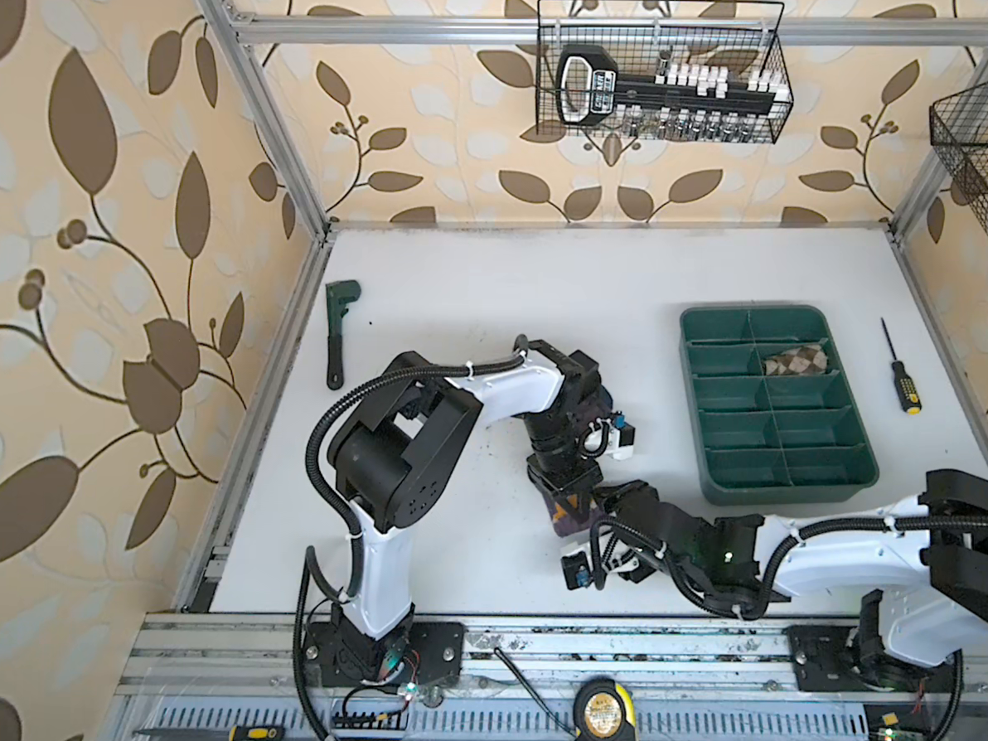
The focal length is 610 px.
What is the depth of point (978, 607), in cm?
42.7
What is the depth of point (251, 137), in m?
1.056
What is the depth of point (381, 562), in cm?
57.0
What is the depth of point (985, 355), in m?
1.021
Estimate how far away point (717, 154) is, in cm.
113.1
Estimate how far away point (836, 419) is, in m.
0.902
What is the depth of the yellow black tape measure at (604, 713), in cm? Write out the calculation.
Edges: (573, 715), (636, 711)
Actual size ≈ 7.1 cm
Size in the image = √((636 - 573)² + (715 - 711)²) = 63 px
Depth = focal length · actual size / size in the image = 610 · 7.1 / 63 = 68.7 cm
